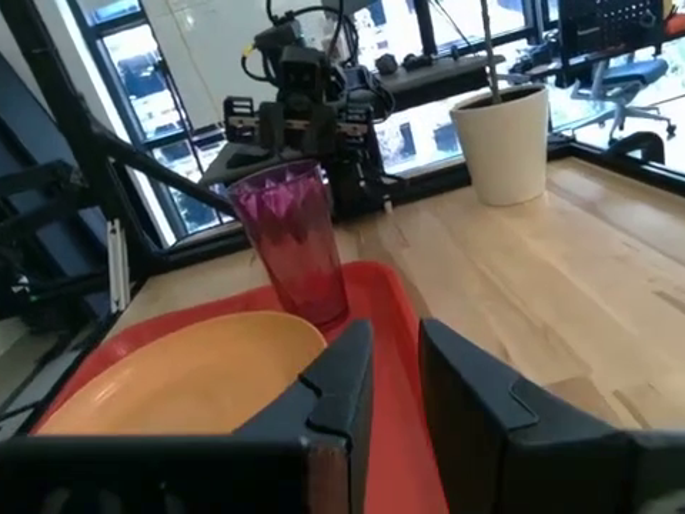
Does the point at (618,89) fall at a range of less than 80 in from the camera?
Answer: No.
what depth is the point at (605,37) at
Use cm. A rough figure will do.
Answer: The depth is 231 cm.
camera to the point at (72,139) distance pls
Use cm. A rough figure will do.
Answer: About 69 cm.
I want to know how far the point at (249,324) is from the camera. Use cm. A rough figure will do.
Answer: Somewhere near 47 cm.
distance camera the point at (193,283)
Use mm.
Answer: About 707 mm.
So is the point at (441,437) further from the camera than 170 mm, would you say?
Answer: No.
